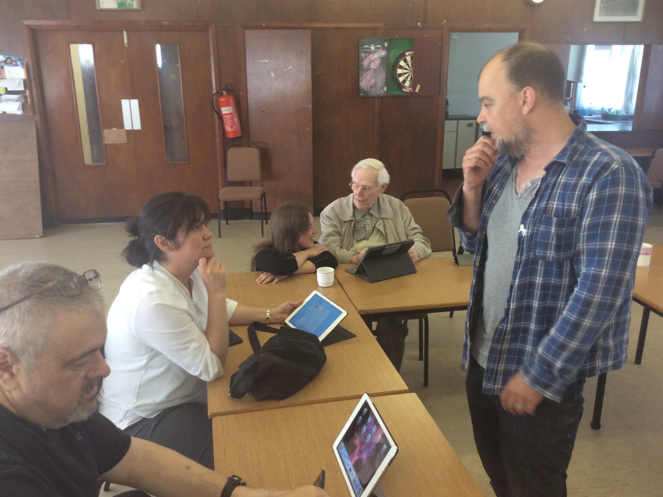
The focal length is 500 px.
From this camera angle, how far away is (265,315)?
6.75 feet

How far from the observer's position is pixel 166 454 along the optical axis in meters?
1.31

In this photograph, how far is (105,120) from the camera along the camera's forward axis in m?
5.97

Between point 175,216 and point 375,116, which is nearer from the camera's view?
point 175,216

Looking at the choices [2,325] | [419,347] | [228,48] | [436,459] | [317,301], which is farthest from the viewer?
[228,48]

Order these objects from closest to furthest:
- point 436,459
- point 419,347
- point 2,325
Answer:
point 2,325 → point 436,459 → point 419,347

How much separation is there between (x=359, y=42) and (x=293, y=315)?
485cm

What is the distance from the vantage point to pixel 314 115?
623 cm

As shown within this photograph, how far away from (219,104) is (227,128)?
0.96ft

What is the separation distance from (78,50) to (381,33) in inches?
140

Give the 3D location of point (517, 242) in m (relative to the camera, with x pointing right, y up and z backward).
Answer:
(0.52, 0.02, -1.38)

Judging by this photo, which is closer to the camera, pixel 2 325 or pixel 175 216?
pixel 2 325

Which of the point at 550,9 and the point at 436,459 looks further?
the point at 550,9

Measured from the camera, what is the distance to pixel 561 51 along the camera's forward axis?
6324 mm

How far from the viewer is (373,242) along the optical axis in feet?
10.0

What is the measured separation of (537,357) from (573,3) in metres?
6.48

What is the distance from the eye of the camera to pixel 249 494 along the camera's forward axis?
3.83 feet

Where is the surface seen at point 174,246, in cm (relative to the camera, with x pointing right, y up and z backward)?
(-55, 1, -174)

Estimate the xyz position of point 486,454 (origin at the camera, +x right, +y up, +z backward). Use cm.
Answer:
(53, -70, -170)

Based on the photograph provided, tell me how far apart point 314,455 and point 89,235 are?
212 inches

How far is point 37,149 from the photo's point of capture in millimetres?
5835

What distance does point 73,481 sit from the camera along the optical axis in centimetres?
101

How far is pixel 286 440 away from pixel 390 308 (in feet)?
3.15
